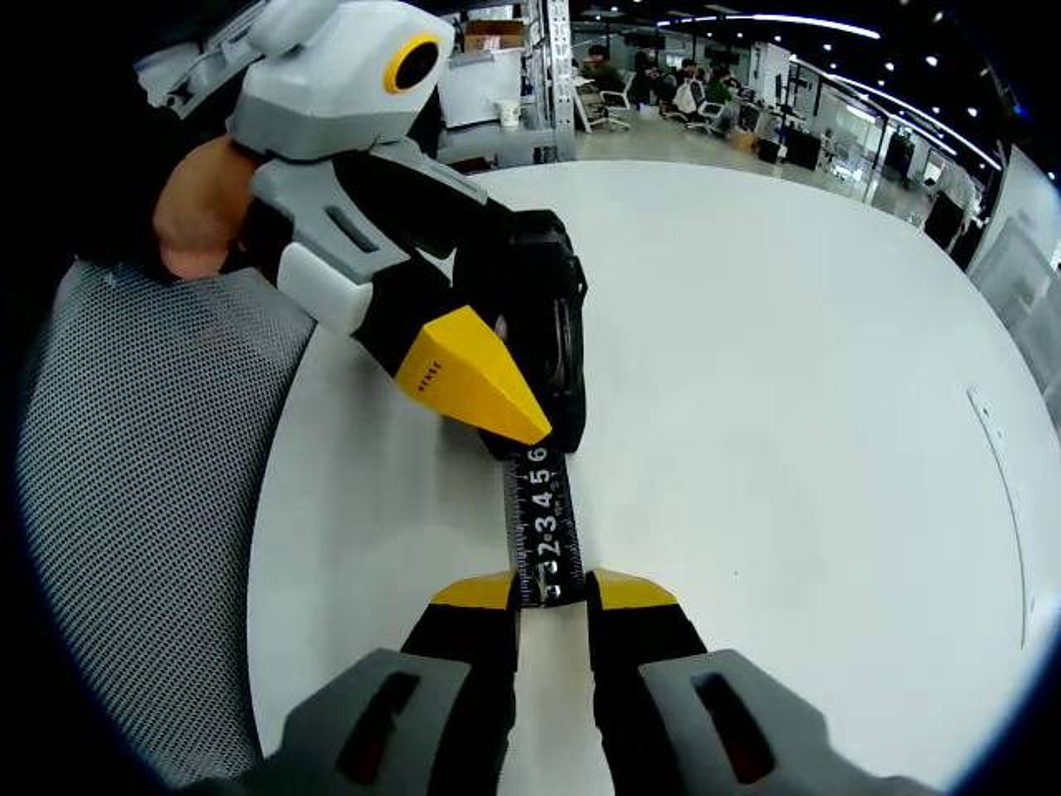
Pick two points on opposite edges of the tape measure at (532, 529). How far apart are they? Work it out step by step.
Real span ≈ 2.3 cm
Endpoints: (509, 533), (574, 522)
Span in pixels = √((574 - 509)² + (533 - 522)²) = 66 px
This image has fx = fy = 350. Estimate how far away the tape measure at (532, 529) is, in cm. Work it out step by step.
Depth = focal length × real span / span in pixels = 350 × 2.3 / 66 = 12.2 cm
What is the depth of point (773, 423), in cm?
15.4
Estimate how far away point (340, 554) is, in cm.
13.3
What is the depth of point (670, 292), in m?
0.215
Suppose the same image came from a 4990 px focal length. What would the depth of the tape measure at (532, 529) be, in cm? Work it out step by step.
Depth = focal length × real span / span in pixels = 4990 × 2.3 / 66 = 173.9 cm
